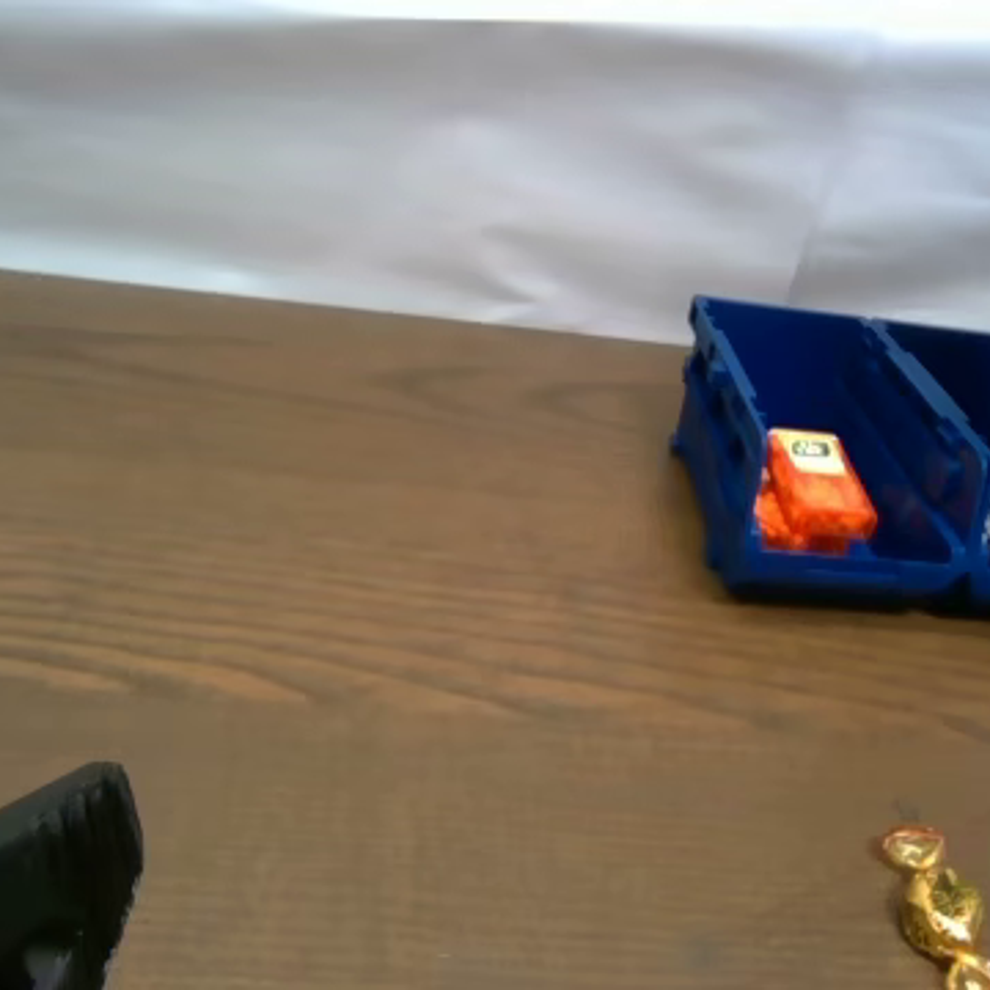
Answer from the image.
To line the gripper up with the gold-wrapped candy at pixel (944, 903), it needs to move 0.121 metres to the right.
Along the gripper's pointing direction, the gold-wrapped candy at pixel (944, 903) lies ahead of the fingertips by 0.128 metres.
